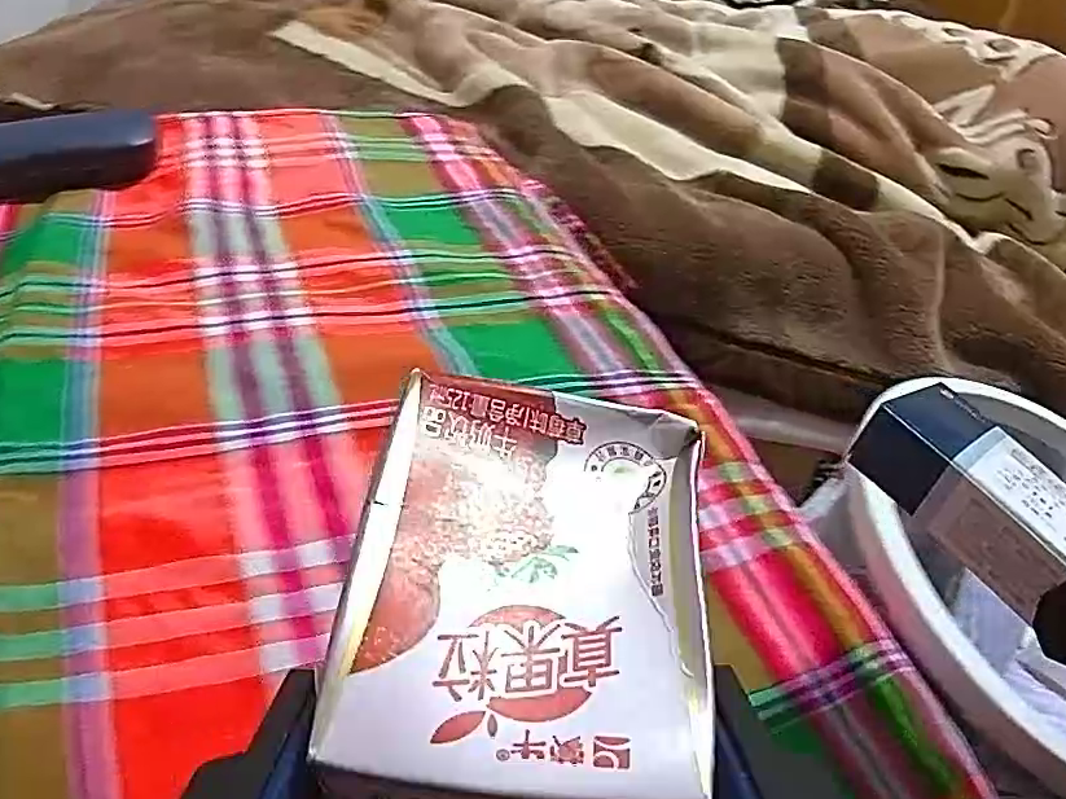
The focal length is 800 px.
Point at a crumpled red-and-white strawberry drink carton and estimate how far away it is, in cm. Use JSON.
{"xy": [525, 620], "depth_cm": 10.6}
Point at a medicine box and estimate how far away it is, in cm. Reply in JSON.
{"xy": [991, 504], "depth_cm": 15.9}
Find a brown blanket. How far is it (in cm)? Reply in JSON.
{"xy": [849, 154], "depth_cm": 79.4}
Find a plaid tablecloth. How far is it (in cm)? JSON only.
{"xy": [7, 478], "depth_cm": 21.6}
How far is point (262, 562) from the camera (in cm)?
21.8
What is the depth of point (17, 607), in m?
0.187
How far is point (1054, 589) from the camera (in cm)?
14.6
